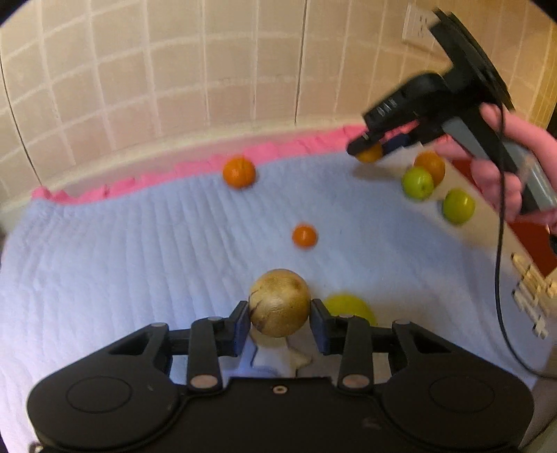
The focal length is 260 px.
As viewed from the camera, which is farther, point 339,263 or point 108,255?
point 339,263

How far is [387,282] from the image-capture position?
0.239 m

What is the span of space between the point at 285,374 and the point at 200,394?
0.456 ft

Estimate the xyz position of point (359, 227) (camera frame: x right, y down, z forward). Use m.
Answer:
(0.091, -0.012, 0.287)

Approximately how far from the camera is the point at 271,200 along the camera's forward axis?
1.001 ft

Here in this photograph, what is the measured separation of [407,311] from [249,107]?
349 millimetres

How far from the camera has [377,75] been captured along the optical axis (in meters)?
0.386

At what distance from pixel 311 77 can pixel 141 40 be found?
265 mm

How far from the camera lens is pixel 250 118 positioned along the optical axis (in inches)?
14.81

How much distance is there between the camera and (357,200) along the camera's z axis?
0.318 metres

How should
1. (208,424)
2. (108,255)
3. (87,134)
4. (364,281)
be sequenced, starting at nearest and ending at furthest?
(208,424), (108,255), (364,281), (87,134)

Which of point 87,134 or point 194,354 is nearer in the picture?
point 194,354

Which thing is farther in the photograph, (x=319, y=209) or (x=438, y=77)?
(x=319, y=209)

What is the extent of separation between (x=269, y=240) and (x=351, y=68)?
338 mm

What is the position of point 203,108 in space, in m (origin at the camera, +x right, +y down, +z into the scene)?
(-0.113, -0.189, 0.331)

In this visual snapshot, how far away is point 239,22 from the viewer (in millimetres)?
250

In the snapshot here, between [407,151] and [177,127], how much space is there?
0.404 m

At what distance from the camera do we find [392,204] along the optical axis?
0.320 metres

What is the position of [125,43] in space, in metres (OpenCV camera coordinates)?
(-0.194, -0.244, 0.208)

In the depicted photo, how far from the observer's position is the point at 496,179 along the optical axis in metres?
0.147

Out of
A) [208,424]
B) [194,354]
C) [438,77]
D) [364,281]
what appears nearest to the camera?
[208,424]

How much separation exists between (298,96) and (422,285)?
33.5cm

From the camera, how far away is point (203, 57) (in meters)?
0.272
